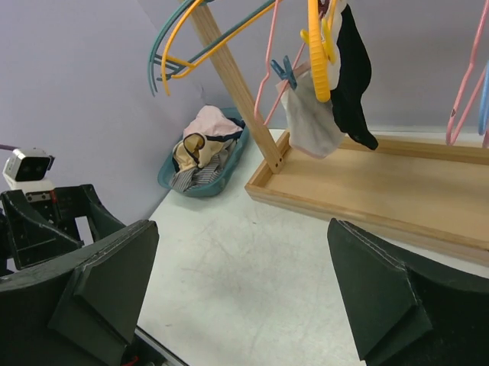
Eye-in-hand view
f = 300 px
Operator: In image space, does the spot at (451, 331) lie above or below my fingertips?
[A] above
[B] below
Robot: B
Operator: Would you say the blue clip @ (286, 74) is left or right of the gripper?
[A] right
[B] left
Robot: A
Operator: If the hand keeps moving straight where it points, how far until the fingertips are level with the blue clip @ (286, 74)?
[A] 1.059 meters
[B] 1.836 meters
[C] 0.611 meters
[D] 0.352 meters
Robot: D
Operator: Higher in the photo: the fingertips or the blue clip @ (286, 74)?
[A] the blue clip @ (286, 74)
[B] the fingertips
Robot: A
